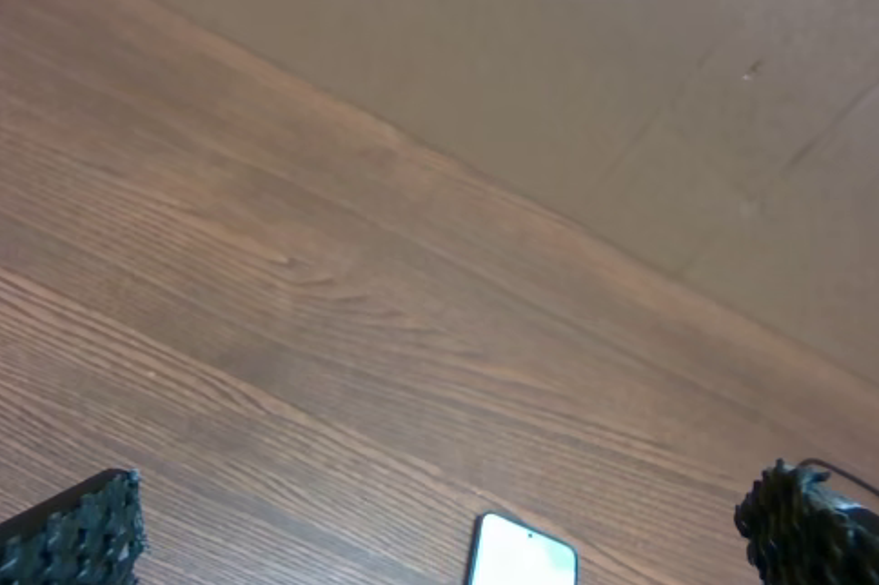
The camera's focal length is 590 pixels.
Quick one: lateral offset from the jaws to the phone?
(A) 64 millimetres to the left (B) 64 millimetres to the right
B

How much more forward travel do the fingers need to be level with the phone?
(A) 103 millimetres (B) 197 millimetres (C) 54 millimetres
B

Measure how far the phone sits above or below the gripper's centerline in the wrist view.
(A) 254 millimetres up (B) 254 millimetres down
B

